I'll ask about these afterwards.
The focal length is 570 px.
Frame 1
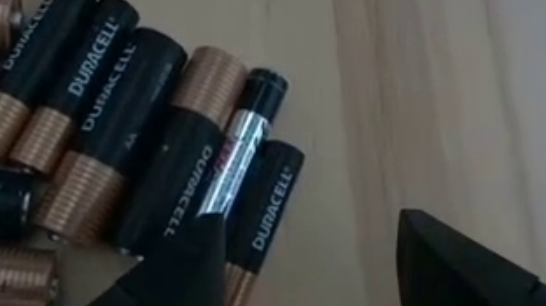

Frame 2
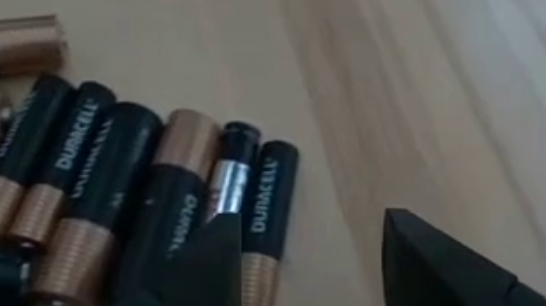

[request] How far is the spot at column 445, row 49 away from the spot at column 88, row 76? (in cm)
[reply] 11 cm
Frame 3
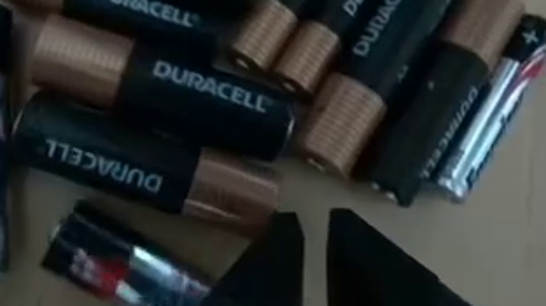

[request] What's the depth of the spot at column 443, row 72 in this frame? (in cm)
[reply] 11 cm
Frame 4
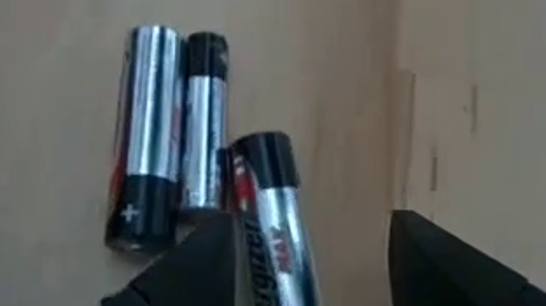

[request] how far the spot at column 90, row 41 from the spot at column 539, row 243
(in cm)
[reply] 12 cm
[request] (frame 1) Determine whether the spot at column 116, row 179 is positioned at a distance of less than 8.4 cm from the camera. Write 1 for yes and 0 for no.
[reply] 0
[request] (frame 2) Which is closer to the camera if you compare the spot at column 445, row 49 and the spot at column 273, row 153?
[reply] the spot at column 273, row 153
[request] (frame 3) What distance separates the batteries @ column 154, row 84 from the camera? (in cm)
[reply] 10 cm
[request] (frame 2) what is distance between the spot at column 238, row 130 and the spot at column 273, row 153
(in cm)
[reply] 1 cm
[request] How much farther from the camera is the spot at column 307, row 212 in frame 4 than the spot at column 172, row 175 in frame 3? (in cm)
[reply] 2 cm
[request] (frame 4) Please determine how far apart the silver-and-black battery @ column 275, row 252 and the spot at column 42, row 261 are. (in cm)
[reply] 5 cm
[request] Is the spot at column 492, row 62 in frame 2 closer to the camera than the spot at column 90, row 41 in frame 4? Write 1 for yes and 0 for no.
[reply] 0
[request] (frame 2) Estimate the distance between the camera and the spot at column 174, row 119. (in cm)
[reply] 14 cm
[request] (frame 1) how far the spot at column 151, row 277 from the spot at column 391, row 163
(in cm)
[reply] 9 cm
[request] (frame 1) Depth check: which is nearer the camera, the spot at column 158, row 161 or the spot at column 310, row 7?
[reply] the spot at column 158, row 161
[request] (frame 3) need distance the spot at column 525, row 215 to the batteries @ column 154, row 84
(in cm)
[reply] 9 cm
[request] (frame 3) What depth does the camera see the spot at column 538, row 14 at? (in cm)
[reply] 13 cm
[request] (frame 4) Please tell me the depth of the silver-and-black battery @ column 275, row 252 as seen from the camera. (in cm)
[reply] 11 cm
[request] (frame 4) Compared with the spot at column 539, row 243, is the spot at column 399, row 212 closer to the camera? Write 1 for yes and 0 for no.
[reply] 1
